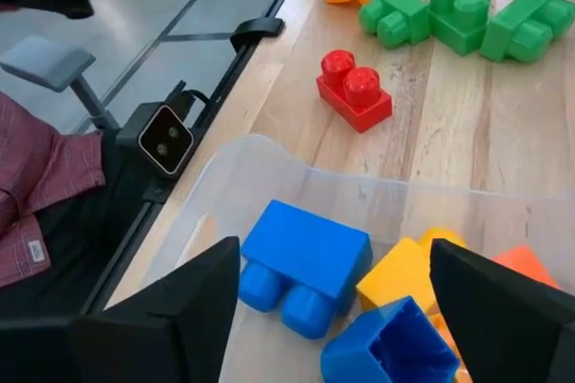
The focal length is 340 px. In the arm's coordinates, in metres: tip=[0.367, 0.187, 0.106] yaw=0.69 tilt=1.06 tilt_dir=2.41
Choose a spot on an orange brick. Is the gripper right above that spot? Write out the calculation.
Orange brick: pixel (405, 279)
Spot straight below the gripper: (364, 316)
Offset right in the picture ≈ 0.020 m
Offset up in the picture ≈ 0.016 m
Picture right, in the arm's axes = (cos(yaw), sin(yaw)) = (cos(0.69), sin(0.69)) = (0.771, 0.637)
Picture up, in the arm's axes = (-sin(yaw), cos(yaw)) = (-0.637, 0.771)
Move = offset right × picture right + offset up × picture up = 0.020 × (0.771, 0.637) + 0.016 × (-0.637, 0.771) = (0.005, 0.025) m
New position = tip + move = (0.367, 0.187) + (0.005, 0.025) = (0.372, 0.212) m
Distance to move = √(0.005² + 0.025²) = 0.025 m
Lined up (within 0.02 m)? 0.025 ≥ 0.02, so no
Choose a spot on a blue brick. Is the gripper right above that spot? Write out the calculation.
Blue brick: pixel (306, 259)
Spot straight below the gripper: (364, 316)
Offset right in the picture ≈ -0.027 m
Offset up in the picture ≈ 0.031 m
Picture right, in the arm's axes = (cos(yaw), sin(yaw)) = (cos(0.69), sin(0.69)) = (0.771, 0.637)
Picture up, in the arm's axes = (-sin(yaw), cos(yaw)) = (-0.637, 0.771)
Move = offset right × picture right + offset up × picture up = -0.027 × (0.771, 0.637) + 0.031 × (-0.637, 0.771) = (-0.041, 0.007) m
New position = tip + move = (0.367, 0.187) + (-0.041, 0.007) = (0.326, 0.194) m
Distance to move = √((-0.041)² + 0.007²) = 0.042 m
Lined up (within 0.02 m)? 0.042 ≥ 0.02, so no
